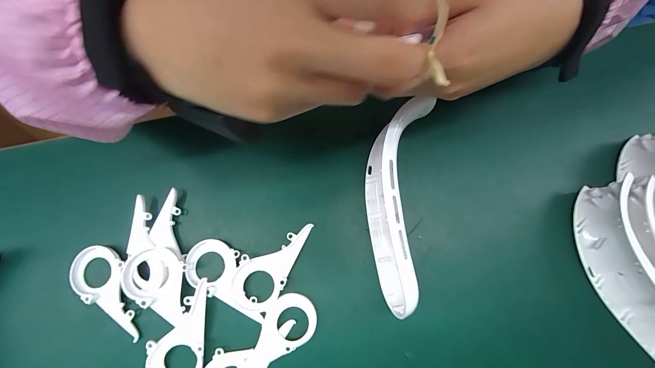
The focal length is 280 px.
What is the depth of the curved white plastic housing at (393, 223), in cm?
25.6
